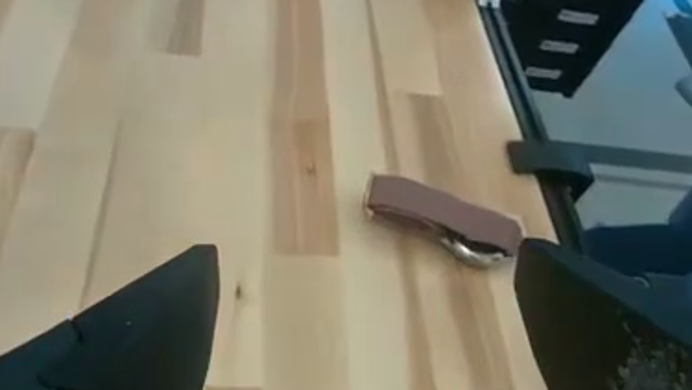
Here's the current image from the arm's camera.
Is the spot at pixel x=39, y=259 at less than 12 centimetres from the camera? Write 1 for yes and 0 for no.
0
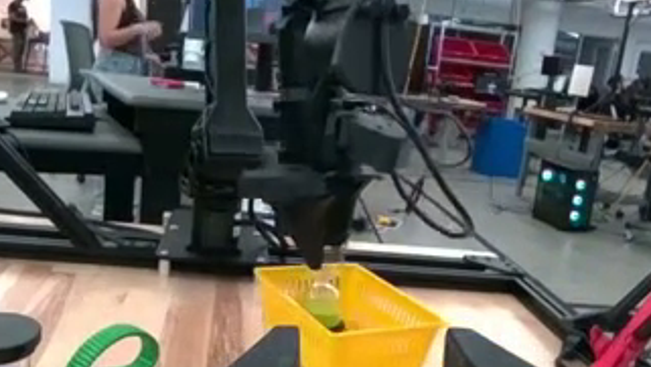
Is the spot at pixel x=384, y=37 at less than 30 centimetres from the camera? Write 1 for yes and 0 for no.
0
